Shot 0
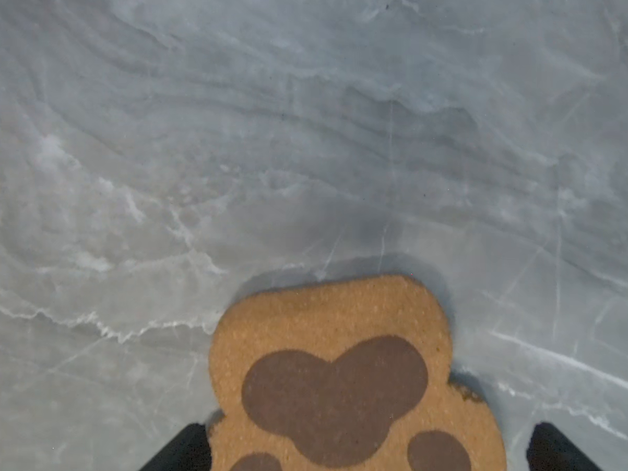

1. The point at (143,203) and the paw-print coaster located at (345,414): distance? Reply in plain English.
About 11 centimeters, straight-line.
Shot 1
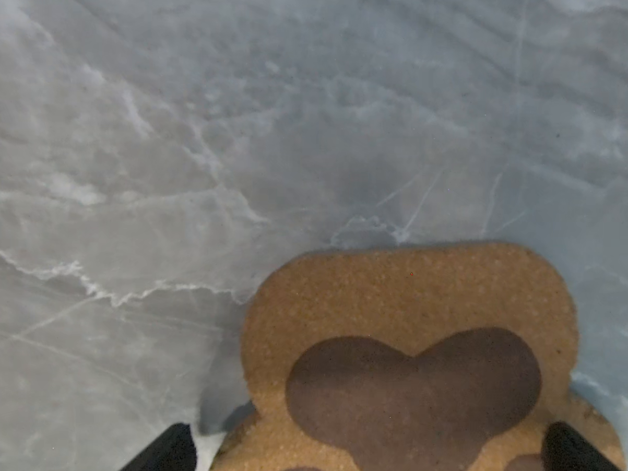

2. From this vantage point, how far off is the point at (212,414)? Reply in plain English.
The point at (212,414) sits about 11 centimeters away.
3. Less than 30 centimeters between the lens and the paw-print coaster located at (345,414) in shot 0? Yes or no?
yes
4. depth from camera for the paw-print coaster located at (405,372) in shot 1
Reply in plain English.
It's 9 centimeters away.
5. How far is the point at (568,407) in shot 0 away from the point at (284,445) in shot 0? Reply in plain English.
I get 11 centimeters.
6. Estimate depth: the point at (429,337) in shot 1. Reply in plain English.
Its depth is about 9 centimeters.
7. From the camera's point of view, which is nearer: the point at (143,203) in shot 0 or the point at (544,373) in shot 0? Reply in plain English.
The point at (544,373) in shot 0 is the nearer one.
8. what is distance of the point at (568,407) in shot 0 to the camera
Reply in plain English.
The camera is 12 centimeters from the point at (568,407) in shot 0.
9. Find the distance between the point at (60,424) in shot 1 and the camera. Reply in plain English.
It's 11 centimeters away.
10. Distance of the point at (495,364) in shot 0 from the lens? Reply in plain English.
The point at (495,364) in shot 0 sits about 13 centimeters away.
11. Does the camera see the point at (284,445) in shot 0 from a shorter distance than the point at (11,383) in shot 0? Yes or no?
yes
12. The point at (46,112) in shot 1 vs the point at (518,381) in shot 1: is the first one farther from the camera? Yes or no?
yes
